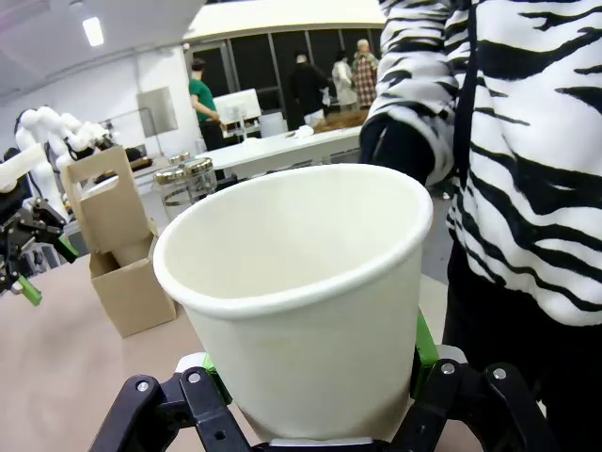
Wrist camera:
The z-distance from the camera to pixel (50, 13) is 209.9cm.
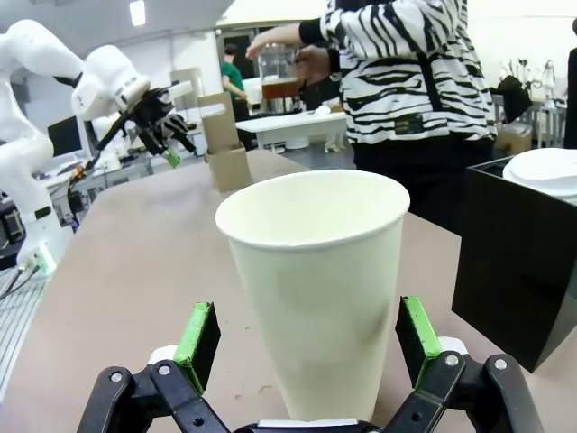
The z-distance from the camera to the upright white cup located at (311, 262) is 11.4cm.
